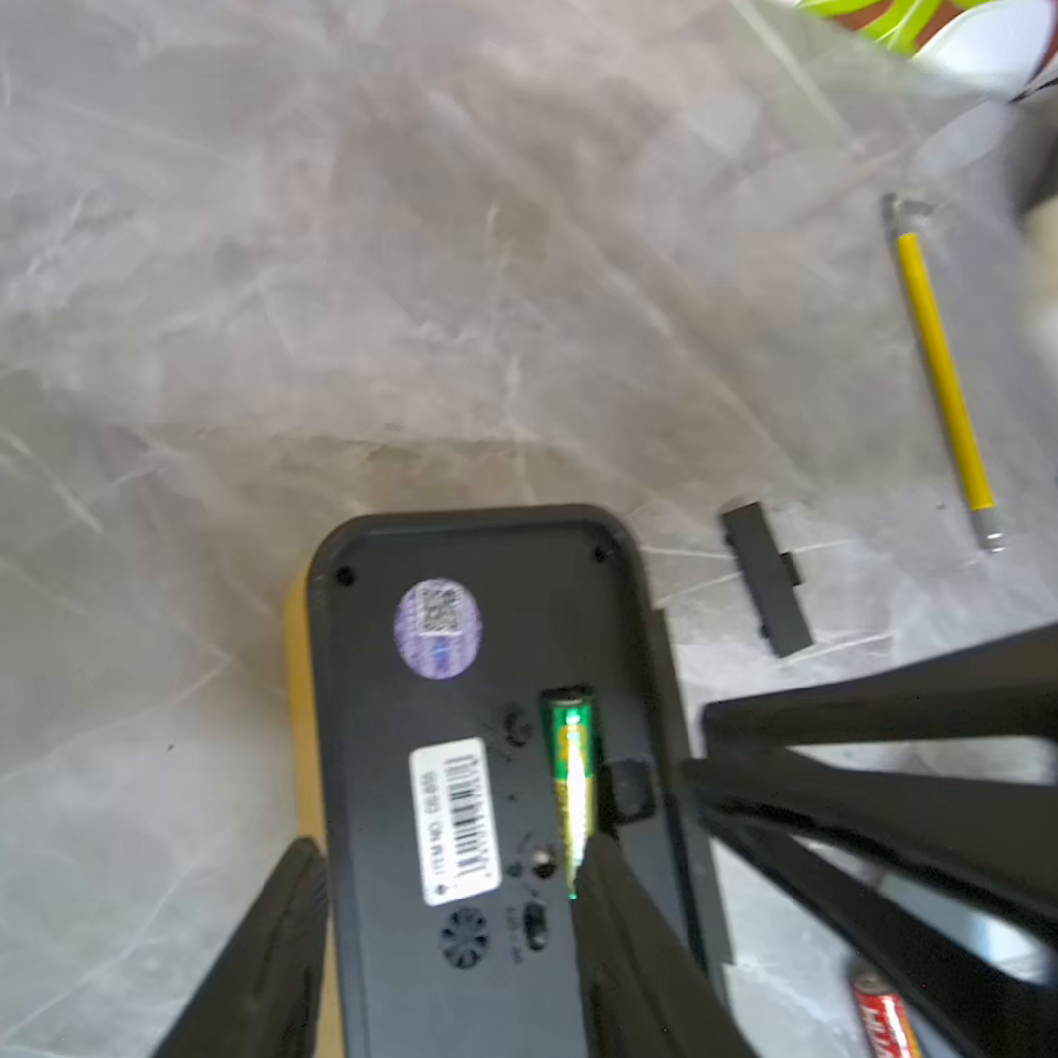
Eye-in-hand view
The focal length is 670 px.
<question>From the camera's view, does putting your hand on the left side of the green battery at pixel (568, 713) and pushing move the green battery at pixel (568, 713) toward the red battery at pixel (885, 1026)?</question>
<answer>yes</answer>
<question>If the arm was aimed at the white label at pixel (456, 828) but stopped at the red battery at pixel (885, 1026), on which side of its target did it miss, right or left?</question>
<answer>right</answer>
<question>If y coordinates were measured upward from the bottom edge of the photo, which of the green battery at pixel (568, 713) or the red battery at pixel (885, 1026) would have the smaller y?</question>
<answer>the red battery</answer>
